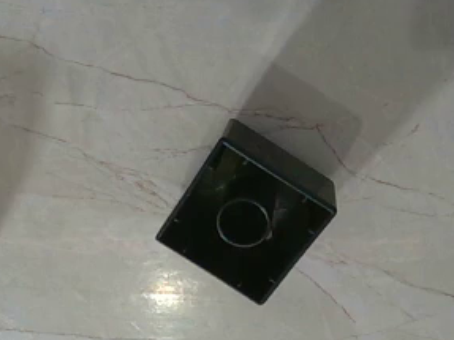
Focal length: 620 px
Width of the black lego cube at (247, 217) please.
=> Roughly 3.1 centimeters
